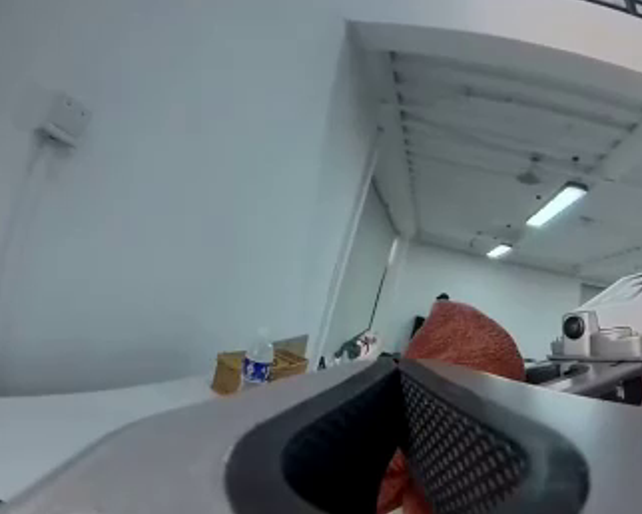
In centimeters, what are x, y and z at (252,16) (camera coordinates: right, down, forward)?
(-25.1, -72.7, 77.6)

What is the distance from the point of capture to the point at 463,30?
101.8 cm

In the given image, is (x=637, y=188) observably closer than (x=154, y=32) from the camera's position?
No

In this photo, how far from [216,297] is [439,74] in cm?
178.3

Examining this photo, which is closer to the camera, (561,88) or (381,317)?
(561,88)

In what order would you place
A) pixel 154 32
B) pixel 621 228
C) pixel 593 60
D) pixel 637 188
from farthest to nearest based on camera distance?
pixel 621 228 > pixel 637 188 > pixel 593 60 > pixel 154 32

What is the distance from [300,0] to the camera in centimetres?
91.9

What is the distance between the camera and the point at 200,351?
3.452 feet

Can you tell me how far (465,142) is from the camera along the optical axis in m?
2.16

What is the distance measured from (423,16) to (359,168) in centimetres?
110.3

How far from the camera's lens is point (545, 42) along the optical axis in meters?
0.88

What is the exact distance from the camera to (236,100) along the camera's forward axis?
0.87 m

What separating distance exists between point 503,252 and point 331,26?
13.122 feet

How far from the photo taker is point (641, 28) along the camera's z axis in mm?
679

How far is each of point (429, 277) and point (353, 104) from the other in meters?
3.58

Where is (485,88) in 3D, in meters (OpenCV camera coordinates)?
(1.017, -1.077, 1.533)

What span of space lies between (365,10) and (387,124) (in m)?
1.08

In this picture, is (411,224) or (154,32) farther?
(411,224)

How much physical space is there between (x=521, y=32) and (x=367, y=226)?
242.9 centimetres

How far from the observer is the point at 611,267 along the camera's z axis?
337.3cm

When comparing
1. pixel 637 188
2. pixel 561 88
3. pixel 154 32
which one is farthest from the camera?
pixel 637 188

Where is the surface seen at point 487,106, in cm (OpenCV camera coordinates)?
(110.7, -102.7, 167.2)

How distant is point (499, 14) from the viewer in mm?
958
